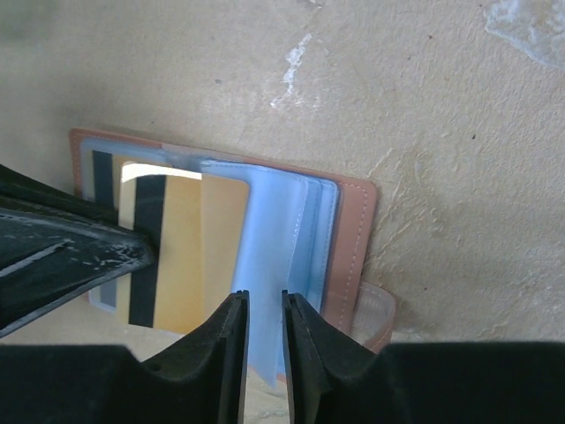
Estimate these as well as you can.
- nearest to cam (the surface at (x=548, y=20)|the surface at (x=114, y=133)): The surface at (x=548, y=20)
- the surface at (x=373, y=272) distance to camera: 0.16 m
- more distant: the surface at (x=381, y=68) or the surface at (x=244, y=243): The surface at (x=244, y=243)
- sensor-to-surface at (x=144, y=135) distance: 0.19 m
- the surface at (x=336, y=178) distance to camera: 0.15 m
